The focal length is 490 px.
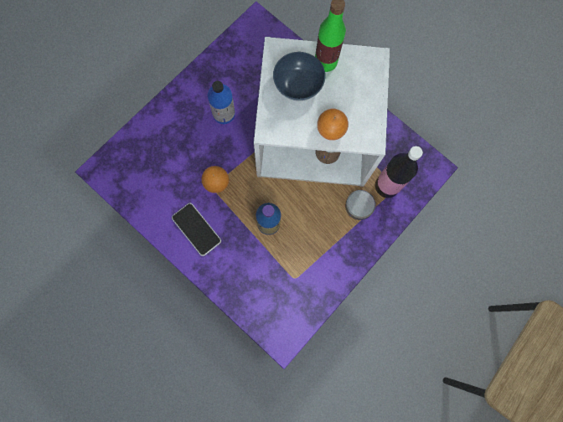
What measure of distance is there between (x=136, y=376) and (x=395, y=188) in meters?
1.42

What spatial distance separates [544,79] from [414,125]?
71.4 centimetres

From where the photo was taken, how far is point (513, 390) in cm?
168.4

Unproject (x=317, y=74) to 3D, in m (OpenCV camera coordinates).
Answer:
(0.090, -0.338, 1.216)

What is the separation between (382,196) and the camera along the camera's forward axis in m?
1.47

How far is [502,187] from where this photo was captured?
91.52 inches

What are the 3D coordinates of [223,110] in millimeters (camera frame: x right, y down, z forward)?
(-167, -288, 1417)

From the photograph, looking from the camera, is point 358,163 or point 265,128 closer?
point 265,128

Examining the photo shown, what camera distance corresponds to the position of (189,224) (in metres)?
1.43

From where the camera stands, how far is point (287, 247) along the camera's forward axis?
1.43 meters

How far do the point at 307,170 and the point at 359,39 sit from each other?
129.4cm

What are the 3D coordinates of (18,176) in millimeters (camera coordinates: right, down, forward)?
(-1219, -161, 2288)

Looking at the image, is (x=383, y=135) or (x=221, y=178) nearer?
(x=383, y=135)

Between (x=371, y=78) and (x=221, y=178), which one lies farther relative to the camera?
(x=221, y=178)

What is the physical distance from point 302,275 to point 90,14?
1.88 m

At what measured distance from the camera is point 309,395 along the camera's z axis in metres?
2.10

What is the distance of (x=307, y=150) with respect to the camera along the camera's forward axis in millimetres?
1484

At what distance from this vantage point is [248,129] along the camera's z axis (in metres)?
1.51

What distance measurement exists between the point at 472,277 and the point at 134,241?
1.54 metres

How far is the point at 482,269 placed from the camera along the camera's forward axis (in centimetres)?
223.8

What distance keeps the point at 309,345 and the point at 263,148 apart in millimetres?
1043
